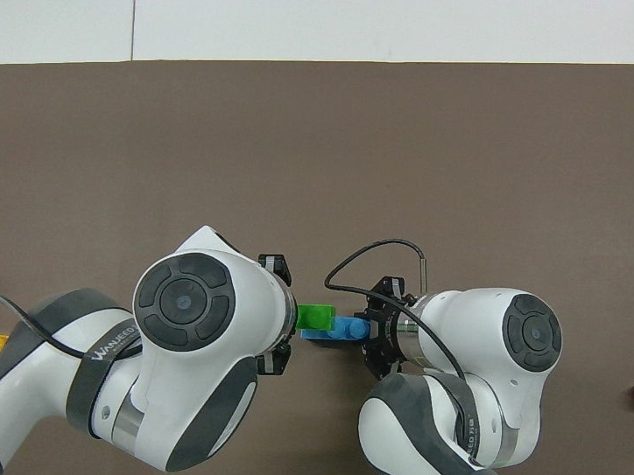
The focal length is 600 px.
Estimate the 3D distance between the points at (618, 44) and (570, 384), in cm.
52.0
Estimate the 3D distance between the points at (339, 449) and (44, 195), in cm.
57.0
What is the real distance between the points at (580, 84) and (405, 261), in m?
0.374
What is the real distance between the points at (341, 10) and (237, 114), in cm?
22.7
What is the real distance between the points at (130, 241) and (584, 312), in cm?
66.4
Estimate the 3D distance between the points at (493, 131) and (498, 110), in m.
0.034
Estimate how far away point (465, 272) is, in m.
0.868
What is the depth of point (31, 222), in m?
0.878
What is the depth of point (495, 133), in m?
0.887
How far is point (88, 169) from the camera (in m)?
0.882
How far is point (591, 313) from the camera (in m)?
0.858
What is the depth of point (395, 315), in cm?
69.3
